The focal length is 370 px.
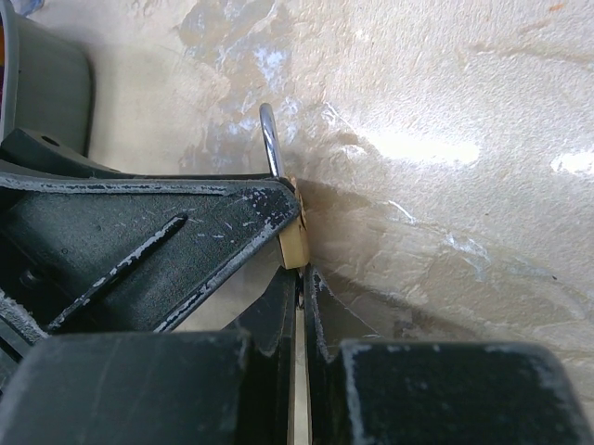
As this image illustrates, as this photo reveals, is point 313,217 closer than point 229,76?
Yes

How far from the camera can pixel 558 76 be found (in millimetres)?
100

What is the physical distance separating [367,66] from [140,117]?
0.600ft

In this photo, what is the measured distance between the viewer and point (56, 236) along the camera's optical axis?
10.9cm

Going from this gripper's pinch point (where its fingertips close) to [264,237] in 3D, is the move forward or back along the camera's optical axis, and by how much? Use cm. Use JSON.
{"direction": "back", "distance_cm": 3.7}

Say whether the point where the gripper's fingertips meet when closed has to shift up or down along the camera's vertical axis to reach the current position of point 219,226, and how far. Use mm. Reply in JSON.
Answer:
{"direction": "up", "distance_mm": 18}

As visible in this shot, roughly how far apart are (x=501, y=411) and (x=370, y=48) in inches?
5.43

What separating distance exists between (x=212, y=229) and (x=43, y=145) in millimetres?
96

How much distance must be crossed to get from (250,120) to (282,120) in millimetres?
23

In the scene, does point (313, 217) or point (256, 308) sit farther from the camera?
point (313, 217)

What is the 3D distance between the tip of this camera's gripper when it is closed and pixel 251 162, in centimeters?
6.4

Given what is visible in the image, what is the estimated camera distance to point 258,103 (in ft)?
0.585

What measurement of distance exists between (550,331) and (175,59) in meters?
0.238

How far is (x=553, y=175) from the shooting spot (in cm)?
10.1

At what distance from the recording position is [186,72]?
220mm

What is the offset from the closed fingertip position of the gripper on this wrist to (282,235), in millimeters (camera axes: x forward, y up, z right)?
(-27, 15, -6)

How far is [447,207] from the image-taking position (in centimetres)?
12.0

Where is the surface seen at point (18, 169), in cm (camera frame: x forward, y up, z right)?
(10.7, 1.8, -8.5)

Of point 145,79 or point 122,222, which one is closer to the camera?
point 122,222

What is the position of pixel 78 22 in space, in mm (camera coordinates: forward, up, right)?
(339, 193, -212)

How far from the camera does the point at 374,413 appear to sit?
0.097 ft

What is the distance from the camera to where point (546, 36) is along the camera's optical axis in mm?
102

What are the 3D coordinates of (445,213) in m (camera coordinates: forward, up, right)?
(0.120, 0.005, 0.047)

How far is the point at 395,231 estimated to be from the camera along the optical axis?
132 millimetres

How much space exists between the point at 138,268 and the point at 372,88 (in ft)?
0.341

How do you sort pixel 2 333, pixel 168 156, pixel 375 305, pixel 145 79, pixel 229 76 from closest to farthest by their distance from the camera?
pixel 2 333 → pixel 375 305 → pixel 229 76 → pixel 168 156 → pixel 145 79

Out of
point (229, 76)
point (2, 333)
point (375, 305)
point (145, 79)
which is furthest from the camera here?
point (145, 79)
